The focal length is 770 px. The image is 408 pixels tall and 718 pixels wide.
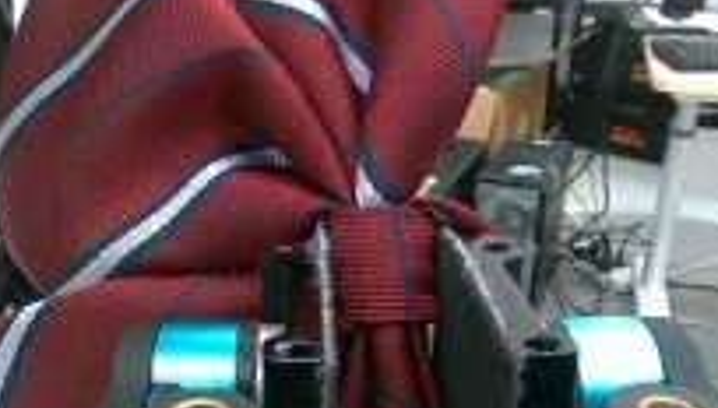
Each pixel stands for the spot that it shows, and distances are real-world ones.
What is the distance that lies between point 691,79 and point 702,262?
0.973 metres

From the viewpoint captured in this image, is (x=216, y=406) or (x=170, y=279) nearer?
(x=216, y=406)

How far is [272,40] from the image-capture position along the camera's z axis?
127mm

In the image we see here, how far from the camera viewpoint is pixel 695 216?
230.0 centimetres

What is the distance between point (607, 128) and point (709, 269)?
2.529 ft

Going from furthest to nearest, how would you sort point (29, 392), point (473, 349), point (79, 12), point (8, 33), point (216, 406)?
point (8, 33)
point (79, 12)
point (29, 392)
point (473, 349)
point (216, 406)

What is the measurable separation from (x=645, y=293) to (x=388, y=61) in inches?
67.78

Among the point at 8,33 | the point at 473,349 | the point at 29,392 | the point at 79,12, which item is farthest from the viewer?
the point at 8,33

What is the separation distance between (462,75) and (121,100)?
5.7 cm

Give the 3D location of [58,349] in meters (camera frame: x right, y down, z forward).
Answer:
(-0.046, 0.022, 0.113)

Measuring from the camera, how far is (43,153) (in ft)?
0.435

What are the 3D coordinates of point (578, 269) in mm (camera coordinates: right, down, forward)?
(550, 168, 1967)

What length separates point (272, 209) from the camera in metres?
0.121

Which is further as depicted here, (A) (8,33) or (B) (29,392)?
(A) (8,33)

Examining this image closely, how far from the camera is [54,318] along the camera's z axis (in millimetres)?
115

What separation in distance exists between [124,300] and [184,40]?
41 millimetres

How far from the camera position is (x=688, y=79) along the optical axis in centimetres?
121.0

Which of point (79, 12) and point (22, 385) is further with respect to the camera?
point (79, 12)

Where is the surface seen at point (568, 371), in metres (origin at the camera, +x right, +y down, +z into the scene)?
(0.021, 0.017, 0.076)

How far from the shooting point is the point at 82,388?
110 mm

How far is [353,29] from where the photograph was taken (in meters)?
0.133

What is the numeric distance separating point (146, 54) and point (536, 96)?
2.531 meters

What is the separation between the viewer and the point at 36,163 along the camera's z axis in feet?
0.440
